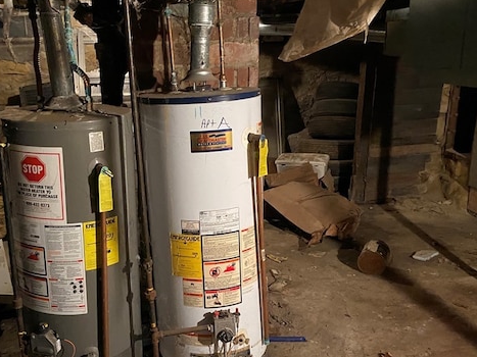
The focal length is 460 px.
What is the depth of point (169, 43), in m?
1.87
